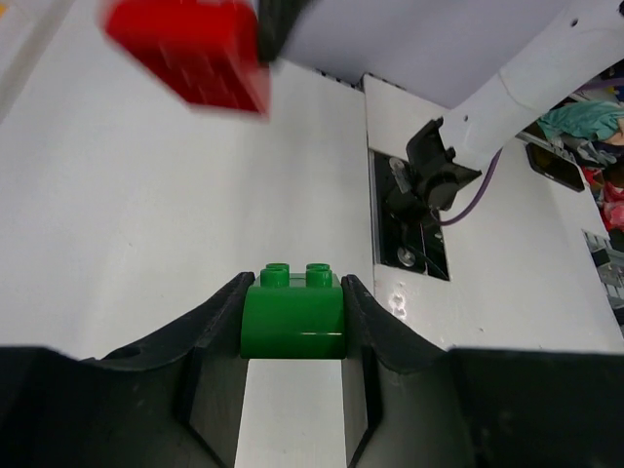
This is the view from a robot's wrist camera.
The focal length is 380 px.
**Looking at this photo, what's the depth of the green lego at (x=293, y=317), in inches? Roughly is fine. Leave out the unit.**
5

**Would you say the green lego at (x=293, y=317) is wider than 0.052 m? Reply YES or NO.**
NO

